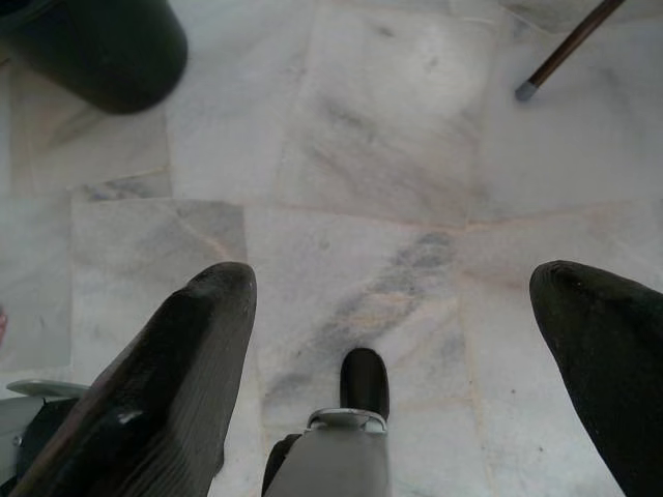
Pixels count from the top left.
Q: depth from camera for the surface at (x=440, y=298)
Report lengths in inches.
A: About 25.5 inches.
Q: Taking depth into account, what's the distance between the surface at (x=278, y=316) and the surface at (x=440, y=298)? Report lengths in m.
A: I'd say 0.260 meters.
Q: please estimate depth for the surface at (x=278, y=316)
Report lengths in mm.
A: Roughly 683 millimeters.
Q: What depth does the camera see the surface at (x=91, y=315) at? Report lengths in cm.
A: The surface at (x=91, y=315) sits about 73.6 centimeters away.
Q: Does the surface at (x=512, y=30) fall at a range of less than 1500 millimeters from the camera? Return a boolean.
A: True
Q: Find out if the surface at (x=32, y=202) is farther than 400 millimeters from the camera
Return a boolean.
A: True
